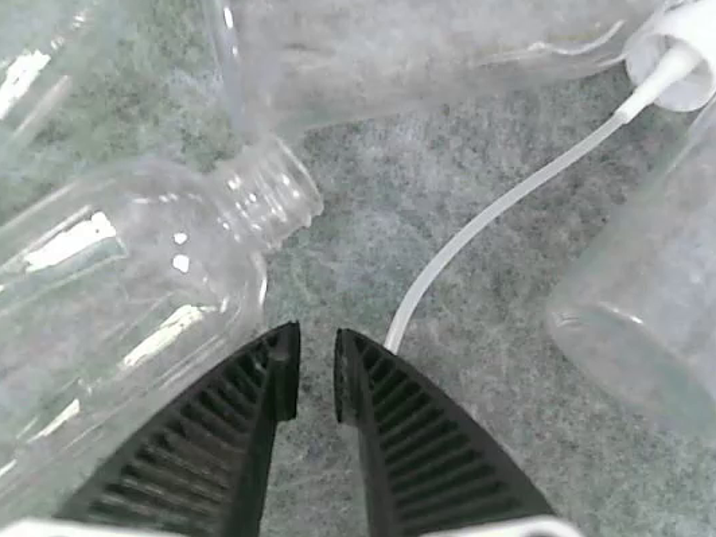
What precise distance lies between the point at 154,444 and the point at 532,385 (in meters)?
0.091

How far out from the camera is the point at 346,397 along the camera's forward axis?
0.120 meters

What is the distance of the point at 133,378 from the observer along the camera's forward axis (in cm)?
13.2

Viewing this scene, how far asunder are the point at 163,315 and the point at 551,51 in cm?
11.4

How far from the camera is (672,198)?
156mm

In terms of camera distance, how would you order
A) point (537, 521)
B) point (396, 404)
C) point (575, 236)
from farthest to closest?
1. point (575, 236)
2. point (396, 404)
3. point (537, 521)

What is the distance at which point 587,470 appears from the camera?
5.94 inches

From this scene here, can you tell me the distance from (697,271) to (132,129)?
143mm

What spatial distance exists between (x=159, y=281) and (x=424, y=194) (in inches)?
2.52

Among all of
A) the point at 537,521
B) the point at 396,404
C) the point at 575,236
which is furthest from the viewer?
the point at 575,236

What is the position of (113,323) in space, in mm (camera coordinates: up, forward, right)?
(-12, 132, -52)

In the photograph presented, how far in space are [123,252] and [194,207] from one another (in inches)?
0.70

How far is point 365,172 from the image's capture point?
14.3 cm

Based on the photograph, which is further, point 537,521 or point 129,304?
point 129,304

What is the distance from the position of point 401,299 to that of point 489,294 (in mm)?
22

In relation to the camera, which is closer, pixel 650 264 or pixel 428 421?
pixel 428 421

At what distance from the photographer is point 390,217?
5.65 inches

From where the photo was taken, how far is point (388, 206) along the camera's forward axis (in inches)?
5.65

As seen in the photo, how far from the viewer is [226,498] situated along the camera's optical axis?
0.086m

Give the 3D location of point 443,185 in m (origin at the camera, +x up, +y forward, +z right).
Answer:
(0.020, 0.146, 0.021)

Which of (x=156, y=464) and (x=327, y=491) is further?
(x=327, y=491)

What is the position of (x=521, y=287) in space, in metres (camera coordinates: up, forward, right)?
(-0.005, 0.149, 0.040)

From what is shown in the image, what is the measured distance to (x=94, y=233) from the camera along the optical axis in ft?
0.430
